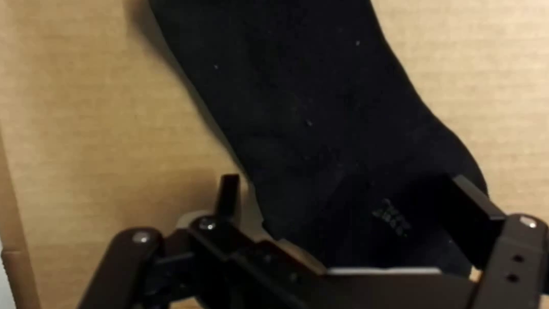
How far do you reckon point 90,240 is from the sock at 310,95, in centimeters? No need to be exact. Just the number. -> 12
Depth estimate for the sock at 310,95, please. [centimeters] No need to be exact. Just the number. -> 16
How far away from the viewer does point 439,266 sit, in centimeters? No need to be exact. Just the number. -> 17
